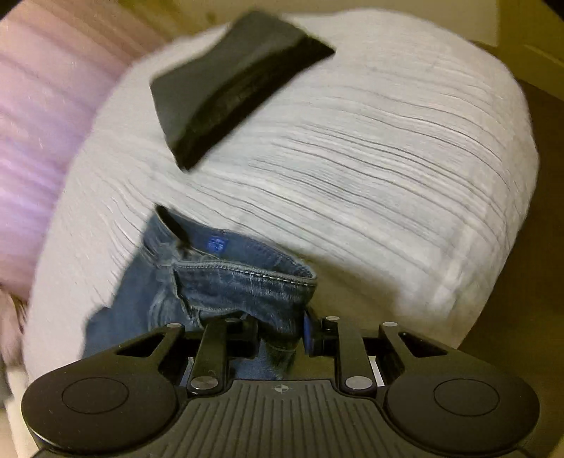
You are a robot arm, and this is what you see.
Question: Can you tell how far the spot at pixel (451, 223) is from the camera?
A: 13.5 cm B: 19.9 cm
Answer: B

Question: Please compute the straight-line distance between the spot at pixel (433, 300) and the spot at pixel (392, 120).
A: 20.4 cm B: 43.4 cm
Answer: A

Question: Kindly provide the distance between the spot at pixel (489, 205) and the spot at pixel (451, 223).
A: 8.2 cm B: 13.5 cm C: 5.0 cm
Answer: C

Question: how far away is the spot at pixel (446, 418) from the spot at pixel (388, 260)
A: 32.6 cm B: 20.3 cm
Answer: B

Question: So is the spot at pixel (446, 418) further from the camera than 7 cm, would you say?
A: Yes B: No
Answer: B

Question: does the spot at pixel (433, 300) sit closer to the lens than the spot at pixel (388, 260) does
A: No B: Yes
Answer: B

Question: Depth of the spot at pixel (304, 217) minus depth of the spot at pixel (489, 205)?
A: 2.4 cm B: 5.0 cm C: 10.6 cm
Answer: C

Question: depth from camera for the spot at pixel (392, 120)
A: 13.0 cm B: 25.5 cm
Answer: B

